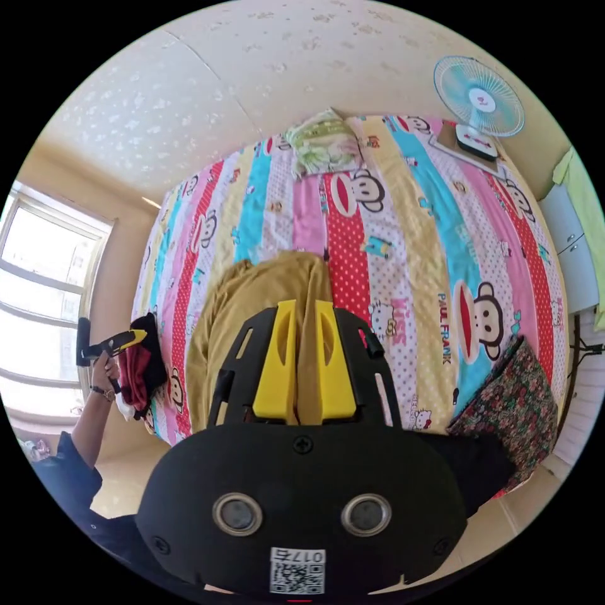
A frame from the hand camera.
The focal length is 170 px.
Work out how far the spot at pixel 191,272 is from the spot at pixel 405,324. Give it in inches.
33.2
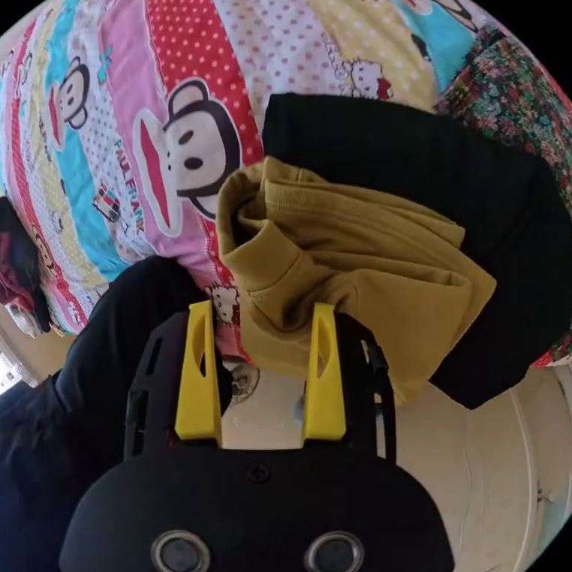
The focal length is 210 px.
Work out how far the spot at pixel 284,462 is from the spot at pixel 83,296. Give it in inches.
28.2
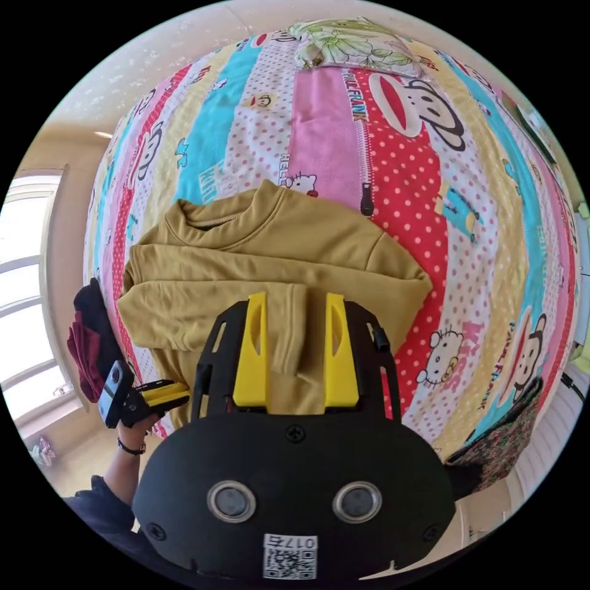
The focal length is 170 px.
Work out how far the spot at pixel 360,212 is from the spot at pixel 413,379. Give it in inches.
9.7
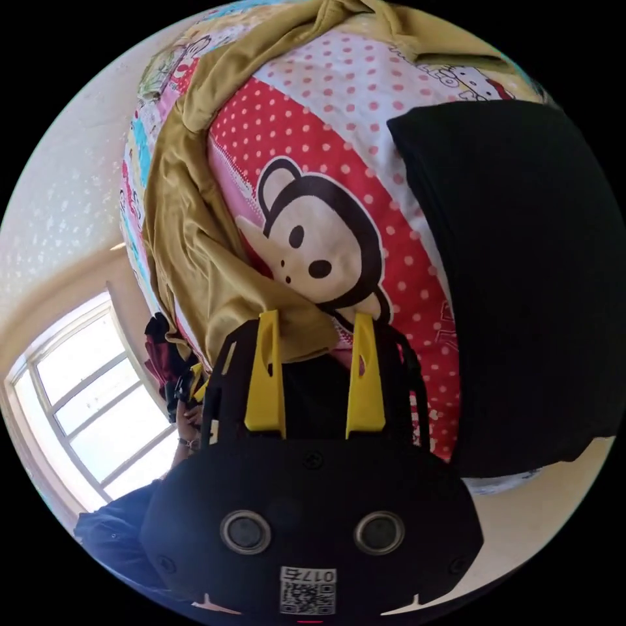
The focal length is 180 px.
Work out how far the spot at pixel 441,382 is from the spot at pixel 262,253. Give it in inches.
10.1
